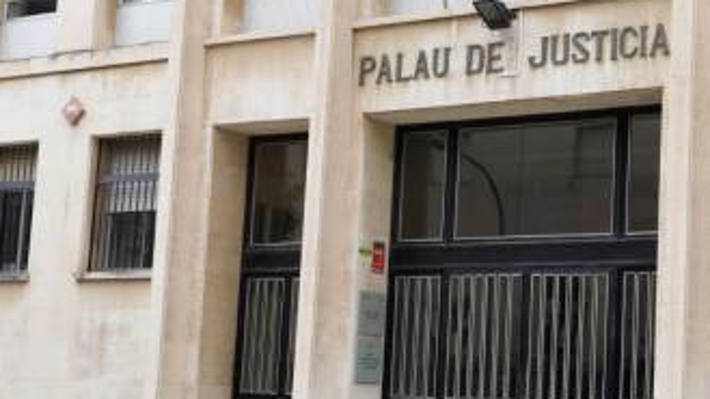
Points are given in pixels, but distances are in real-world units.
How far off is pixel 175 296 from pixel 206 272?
436 mm

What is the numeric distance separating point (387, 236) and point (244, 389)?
8.63ft

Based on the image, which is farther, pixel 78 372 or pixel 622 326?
pixel 78 372

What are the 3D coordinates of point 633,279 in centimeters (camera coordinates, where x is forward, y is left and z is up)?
(1690, -282, -81)

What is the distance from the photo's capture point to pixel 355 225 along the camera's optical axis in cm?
1848

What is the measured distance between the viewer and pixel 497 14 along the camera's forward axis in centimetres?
1723

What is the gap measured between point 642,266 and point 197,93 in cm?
599

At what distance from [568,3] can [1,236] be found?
8.83 m

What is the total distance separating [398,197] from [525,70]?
2508mm

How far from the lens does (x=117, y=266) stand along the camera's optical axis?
68.4 ft

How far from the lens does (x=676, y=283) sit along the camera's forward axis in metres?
15.5

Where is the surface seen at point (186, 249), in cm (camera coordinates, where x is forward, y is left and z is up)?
(1969, 194, -57)

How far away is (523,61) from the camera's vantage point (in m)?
17.3

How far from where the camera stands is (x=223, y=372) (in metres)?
19.8

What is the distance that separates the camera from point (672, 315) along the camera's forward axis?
1548 centimetres

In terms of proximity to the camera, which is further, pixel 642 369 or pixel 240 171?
pixel 240 171

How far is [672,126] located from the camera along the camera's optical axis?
52.0 feet

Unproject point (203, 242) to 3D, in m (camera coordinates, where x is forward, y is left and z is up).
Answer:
(19.63, 1.73, -0.50)

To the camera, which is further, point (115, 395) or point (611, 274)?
point (115, 395)

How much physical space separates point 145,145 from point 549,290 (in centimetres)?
592

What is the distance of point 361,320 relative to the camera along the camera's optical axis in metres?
18.4
